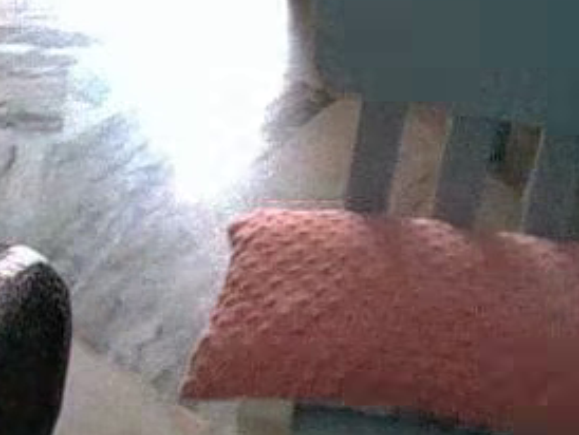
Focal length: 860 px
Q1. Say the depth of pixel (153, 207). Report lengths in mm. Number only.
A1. 1508

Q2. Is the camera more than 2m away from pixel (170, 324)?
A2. No.

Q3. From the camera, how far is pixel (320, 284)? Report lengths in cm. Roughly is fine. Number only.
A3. 78

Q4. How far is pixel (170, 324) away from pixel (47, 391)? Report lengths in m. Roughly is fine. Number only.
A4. 1.19

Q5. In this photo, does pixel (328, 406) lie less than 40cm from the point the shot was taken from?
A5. No.

